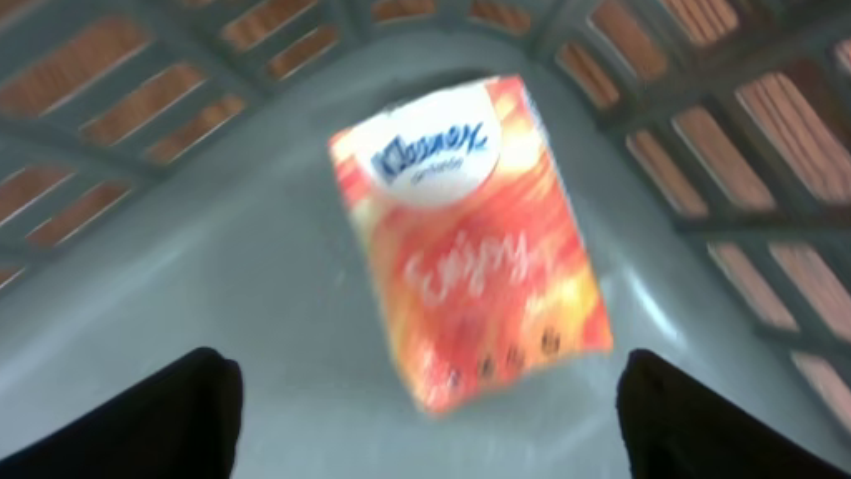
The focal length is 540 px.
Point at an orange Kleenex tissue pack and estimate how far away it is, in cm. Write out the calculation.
Pixel: (484, 281)
Edge pixels: (418, 99), (515, 379)
Span in the image = √((515 − 418)² + (379 − 99)²) = 296 px
Actual span ≈ 7.4 cm
Depth = focal length × actual span ÷ span in the image = 540 × 7.4 ÷ 296 = 13.5 cm
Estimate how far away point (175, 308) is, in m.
0.15
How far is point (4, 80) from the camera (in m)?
0.09
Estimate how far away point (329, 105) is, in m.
0.15
